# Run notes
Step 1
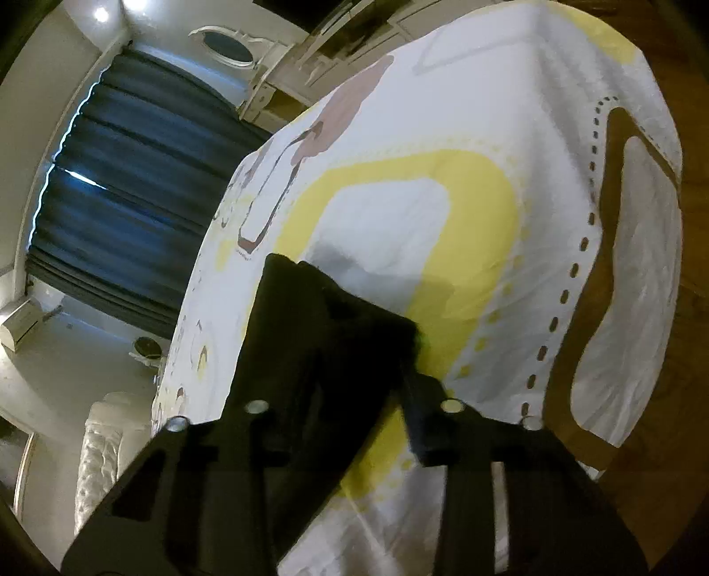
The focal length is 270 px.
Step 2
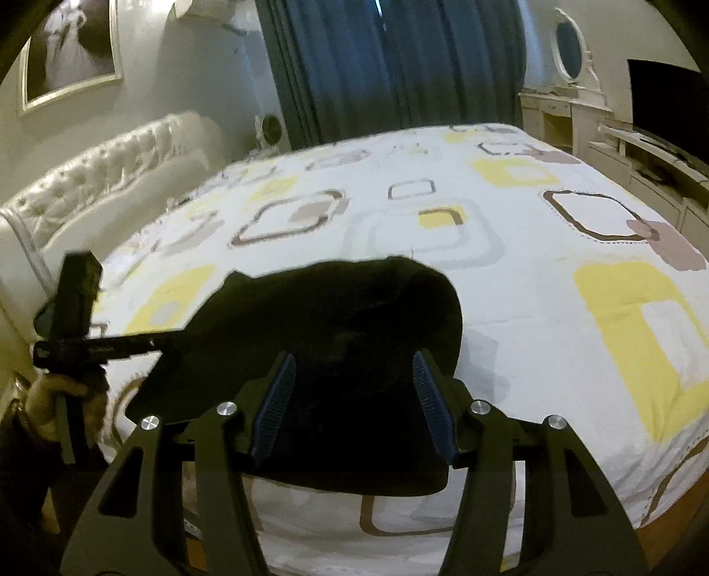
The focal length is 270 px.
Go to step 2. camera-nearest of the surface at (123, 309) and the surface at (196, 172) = The surface at (123, 309)
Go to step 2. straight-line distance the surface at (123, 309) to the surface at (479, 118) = 334.8 centimeters
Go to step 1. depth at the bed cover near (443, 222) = 12.0 centimeters
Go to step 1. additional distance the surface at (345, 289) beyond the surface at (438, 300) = 5.0 centimeters
